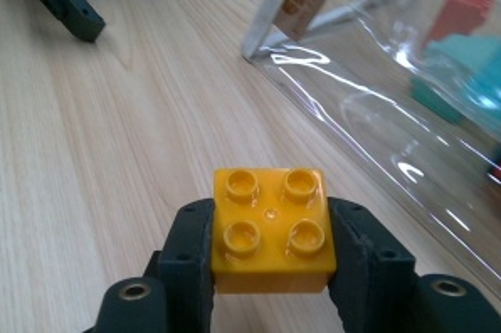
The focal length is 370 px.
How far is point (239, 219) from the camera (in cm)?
8.5
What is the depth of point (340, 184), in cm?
17.0
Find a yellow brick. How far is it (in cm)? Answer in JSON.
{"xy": [273, 243], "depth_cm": 8.2}
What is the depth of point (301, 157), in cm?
17.8
